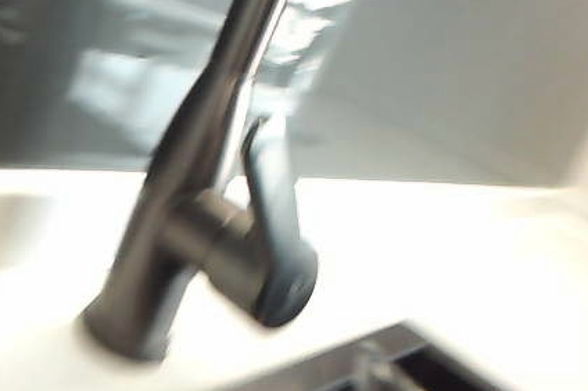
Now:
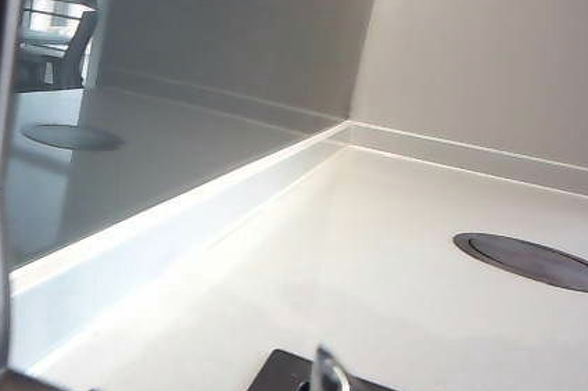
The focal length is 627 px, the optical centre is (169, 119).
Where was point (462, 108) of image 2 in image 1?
out of view
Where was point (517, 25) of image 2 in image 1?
out of view
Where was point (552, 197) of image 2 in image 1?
out of view
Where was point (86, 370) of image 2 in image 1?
hidden
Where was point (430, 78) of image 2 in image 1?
out of view
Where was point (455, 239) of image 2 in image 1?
out of view
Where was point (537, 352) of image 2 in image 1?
out of view
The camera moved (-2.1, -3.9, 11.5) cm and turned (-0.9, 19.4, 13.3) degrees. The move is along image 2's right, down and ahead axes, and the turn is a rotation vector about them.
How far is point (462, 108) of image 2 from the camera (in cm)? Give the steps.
Same point in image 1: out of view, so can't triangulate
Estimated depth ≈ 112.1 cm
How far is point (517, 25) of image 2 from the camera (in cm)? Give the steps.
Same point in image 1: out of view, so can't triangulate
Estimated depth ≈ 107.6 cm
